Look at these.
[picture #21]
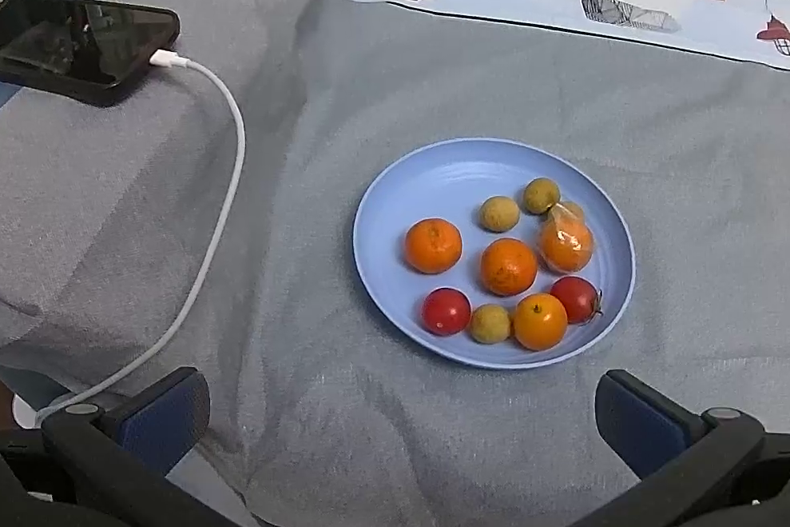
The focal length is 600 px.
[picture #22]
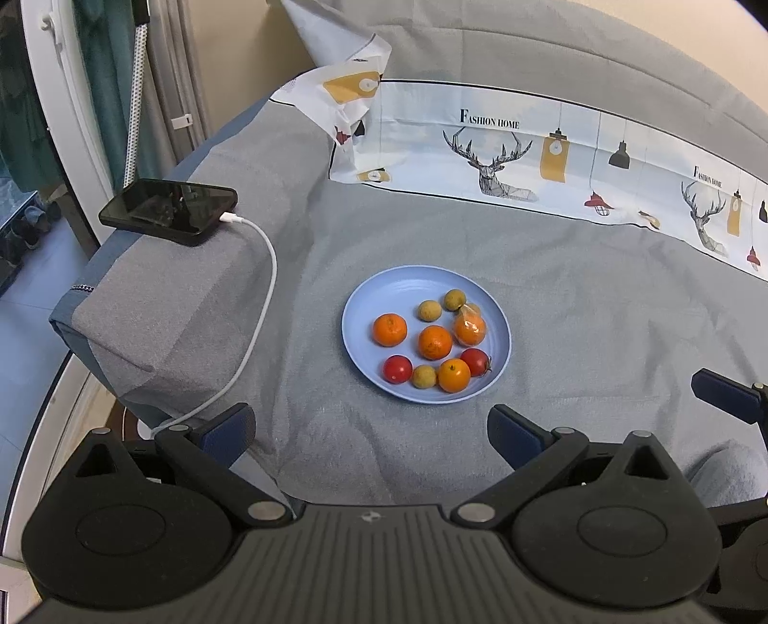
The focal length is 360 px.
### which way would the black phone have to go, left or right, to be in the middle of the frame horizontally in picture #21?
right

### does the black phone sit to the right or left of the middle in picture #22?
left

